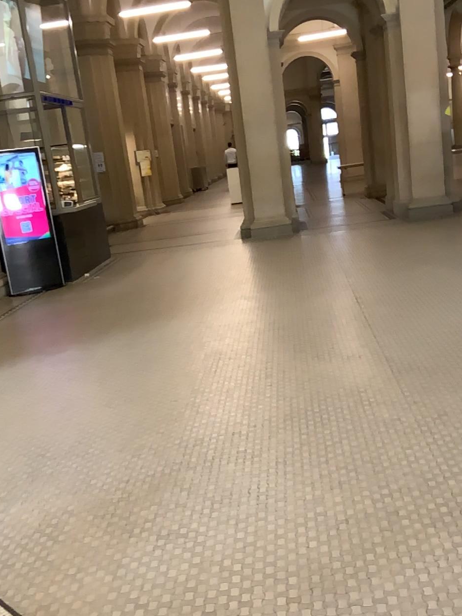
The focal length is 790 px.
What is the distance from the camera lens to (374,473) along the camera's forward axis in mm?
3443

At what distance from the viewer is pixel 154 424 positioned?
4.43 metres

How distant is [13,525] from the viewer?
3368mm

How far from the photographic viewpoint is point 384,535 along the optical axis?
288 cm

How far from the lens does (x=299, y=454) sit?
12.4 feet

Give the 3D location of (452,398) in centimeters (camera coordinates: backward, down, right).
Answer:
(-424, 49, 118)

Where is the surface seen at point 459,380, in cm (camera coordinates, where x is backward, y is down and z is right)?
(-452, 41, 130)

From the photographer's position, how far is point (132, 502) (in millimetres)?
3454

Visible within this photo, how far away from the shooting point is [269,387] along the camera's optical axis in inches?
189

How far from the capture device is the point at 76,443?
169 inches

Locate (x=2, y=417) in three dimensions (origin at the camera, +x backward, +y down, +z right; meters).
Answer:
(-4.88, 0.68, -1.42)

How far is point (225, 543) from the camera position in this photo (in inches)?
118
